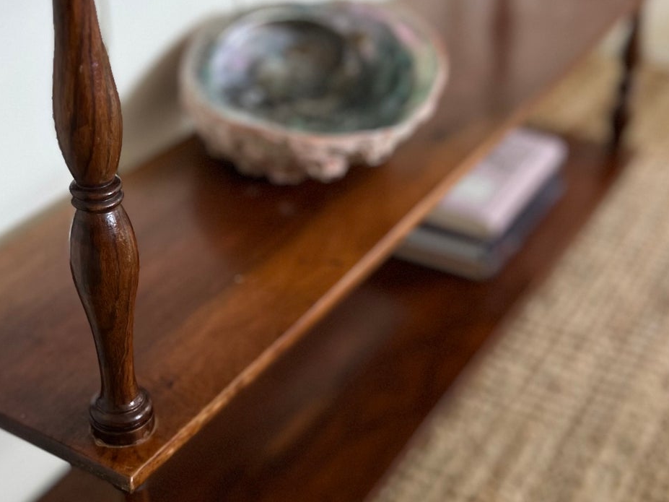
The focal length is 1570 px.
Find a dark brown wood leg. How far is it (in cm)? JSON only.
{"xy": [83, 95], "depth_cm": 63.8}
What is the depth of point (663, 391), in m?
1.057
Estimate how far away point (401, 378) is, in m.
1.007
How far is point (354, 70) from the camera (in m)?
1.000
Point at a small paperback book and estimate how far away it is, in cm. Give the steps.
Position in the image: (491, 208)
Edge pixels: (423, 265), (563, 141)
Size in the image = √((563 - 423)² + (265 - 141)²) = 187 px
True size ≈ 13.5 cm
Distance = focal length × true size / size in the image = 1570 × 13.5 / 187 = 113.3 cm
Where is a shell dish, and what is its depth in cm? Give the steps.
Position in the image: (311, 87)
Edge pixels: (183, 101), (447, 70)
Size in the image = √((447 - 183)² + (101 - 70)²) = 266 px
True size ≈ 16.6 cm
Distance = focal length × true size / size in the image = 1570 × 16.6 / 266 = 98.0 cm
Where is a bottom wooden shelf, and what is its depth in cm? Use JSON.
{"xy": [252, 492], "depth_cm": 93.3}
